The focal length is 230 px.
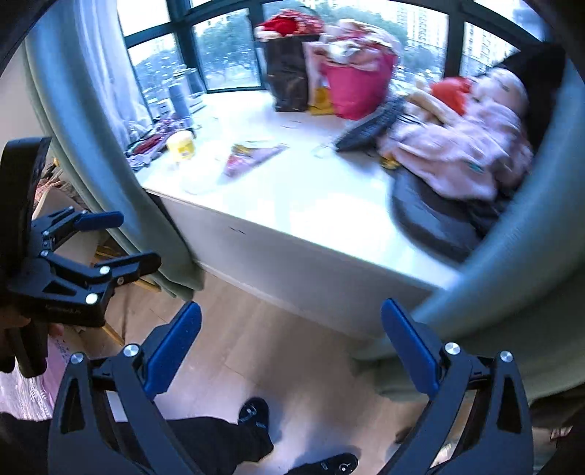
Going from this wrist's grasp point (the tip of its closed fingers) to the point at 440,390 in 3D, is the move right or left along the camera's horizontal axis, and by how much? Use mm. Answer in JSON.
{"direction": "right", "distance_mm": 46}

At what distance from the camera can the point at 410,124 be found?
43.2 centimetres

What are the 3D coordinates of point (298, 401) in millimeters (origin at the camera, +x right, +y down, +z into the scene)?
(32, 587, 668)

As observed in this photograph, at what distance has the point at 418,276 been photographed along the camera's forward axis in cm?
31.5

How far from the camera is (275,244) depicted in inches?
19.02

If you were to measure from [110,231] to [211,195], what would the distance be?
0.390 m

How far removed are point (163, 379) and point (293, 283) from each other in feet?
1.908

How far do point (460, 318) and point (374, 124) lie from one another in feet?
1.573

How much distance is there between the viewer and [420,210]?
0.350 meters

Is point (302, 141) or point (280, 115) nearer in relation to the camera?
point (302, 141)

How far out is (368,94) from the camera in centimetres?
55.9

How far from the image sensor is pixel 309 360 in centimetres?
76.3

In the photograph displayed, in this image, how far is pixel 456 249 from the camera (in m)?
0.303

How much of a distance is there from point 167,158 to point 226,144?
0.211 metres

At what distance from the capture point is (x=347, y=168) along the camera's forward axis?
48.8 centimetres

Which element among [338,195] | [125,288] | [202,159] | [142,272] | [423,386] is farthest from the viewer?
[125,288]

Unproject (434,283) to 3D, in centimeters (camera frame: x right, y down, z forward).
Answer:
(23.3, 6.8, 30.3)

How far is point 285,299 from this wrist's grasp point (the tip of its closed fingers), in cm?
72.0

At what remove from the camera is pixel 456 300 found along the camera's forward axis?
0.559 feet

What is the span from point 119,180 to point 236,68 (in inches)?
34.82

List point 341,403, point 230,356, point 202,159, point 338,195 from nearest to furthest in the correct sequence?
point 338,195
point 202,159
point 341,403
point 230,356

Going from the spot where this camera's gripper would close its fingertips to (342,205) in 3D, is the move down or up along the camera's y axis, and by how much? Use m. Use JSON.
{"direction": "up", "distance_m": 0.107}

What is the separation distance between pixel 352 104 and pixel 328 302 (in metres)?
0.624

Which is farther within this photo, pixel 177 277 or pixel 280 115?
pixel 177 277

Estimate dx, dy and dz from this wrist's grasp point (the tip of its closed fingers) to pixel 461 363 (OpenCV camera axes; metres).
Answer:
(0.061, 0.007, -0.076)

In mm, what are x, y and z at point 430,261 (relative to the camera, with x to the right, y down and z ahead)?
(239, 34, 327)

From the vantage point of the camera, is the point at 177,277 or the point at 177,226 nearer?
the point at 177,226
